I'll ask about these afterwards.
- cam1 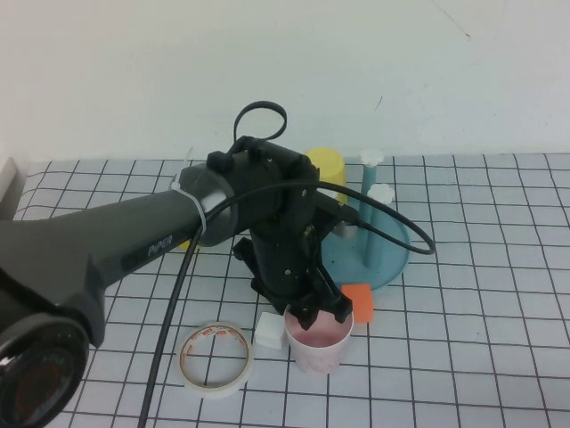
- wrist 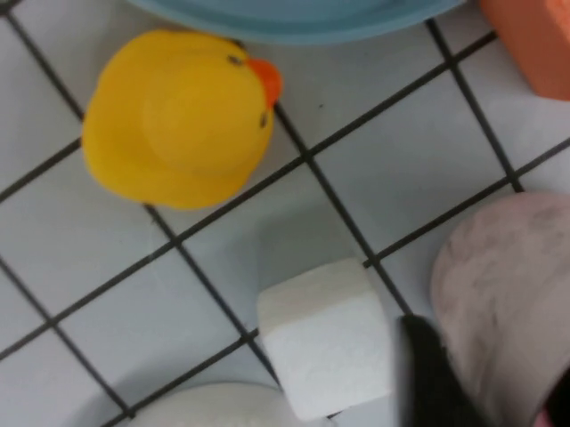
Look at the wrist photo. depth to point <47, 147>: 0.17 metres
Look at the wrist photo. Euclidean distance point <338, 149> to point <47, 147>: 0.09 metres
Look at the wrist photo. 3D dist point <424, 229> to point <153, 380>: 0.10 metres
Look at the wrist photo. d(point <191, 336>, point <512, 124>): 0.12 metres
